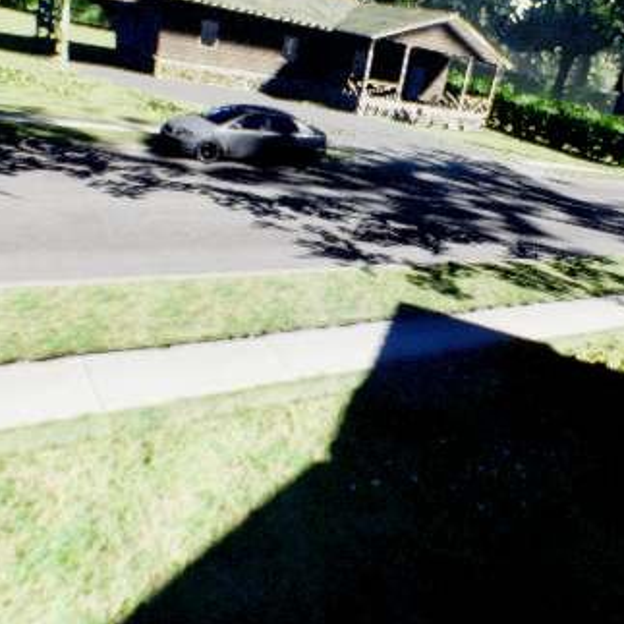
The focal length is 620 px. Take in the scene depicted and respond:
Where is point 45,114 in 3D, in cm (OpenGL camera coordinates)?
(-804, 612, -1931)

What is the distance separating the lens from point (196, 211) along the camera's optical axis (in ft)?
44.4

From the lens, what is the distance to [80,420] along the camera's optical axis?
6655mm

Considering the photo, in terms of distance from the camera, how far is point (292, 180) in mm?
17576

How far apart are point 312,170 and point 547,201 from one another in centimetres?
880

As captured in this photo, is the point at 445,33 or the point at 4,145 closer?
the point at 4,145

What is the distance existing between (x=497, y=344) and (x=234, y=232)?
5.83m

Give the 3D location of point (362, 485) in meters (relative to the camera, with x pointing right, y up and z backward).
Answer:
(0.54, -1.69, -6.49)

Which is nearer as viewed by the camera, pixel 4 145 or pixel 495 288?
pixel 495 288

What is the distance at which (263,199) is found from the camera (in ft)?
50.0

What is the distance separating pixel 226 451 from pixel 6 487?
1.91 m

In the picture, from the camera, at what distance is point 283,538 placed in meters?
5.77

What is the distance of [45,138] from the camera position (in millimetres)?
16709

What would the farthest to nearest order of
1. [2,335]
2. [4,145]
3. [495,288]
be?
1. [4,145]
2. [495,288]
3. [2,335]

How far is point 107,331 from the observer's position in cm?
827

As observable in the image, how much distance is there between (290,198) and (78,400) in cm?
986

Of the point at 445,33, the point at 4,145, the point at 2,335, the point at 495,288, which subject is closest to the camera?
the point at 2,335

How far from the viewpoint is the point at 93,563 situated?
5326 mm

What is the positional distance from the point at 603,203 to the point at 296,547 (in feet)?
71.0

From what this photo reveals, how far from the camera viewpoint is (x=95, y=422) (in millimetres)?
6660

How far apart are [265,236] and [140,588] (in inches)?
333

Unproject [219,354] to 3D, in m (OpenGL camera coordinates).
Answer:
(-1.12, -0.48, -8.18)

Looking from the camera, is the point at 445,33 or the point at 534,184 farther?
the point at 445,33
